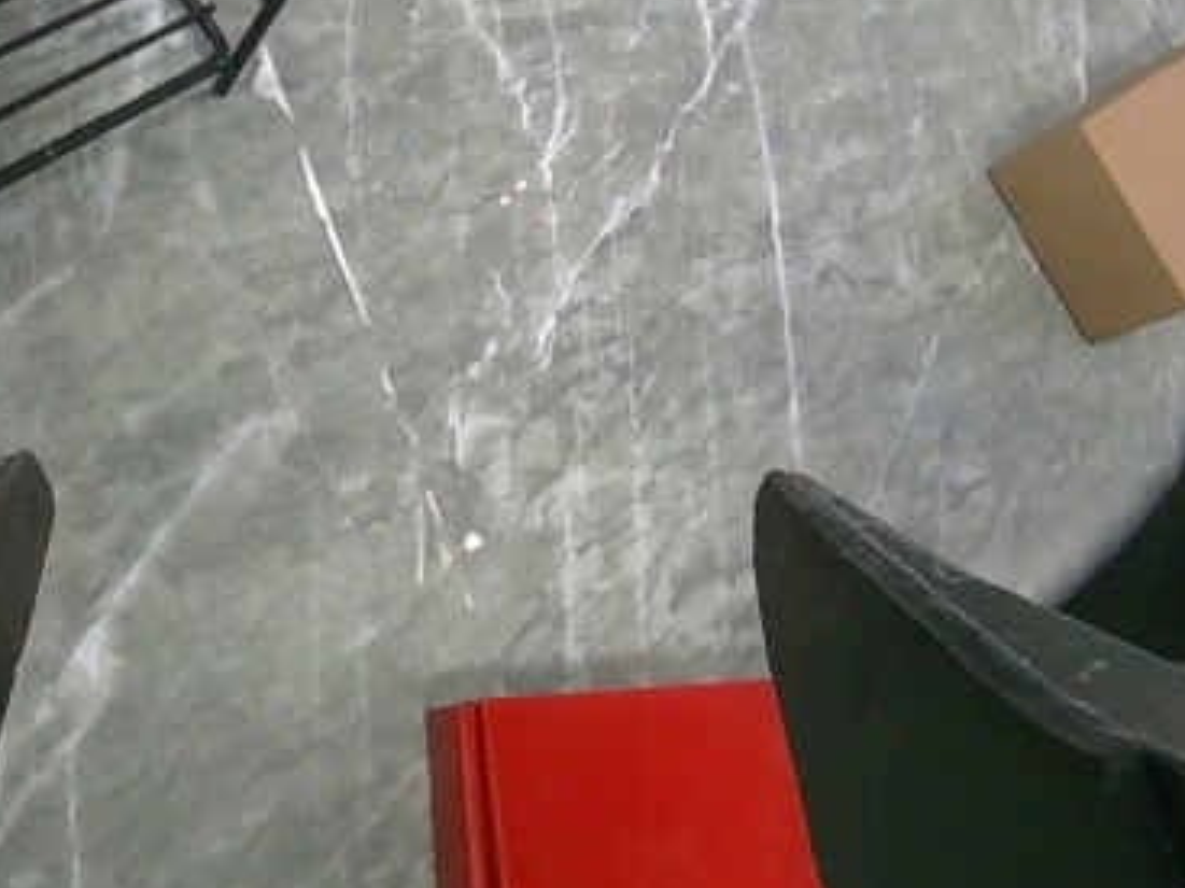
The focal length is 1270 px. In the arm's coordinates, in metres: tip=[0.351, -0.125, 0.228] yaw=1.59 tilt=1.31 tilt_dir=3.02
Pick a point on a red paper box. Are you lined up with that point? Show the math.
Red paper box: at (624, 867)
Where the gripper would land, going straight down: (46, 690)
Offset right in the image ≈ 0.161 m
Offset up in the image ≈ -0.039 m
Image right, in the arm's axes = (cos(yaw), sin(yaw)) = (cos(1.59), sin(1.59)) = (-0.019, 1.000)
Image up, in the arm's axes = (-sin(yaw), cos(yaw)) = (-1.000, -0.019)
Move = offset right * image right + offset up * image up = 0.161 * (-0.019, 1.000) + (-0.039) * (-1.000, -0.019) = (0.036, 0.162) m
Goal = tip + move = (0.351, -0.125) + (0.036, 0.162) = (0.387, 0.037) m
Distance to move = sqrt(0.036^2 + 0.162^2) = 0.166 m
Lined up (within 0.02 m)? 0.166 >= 0.02, so no
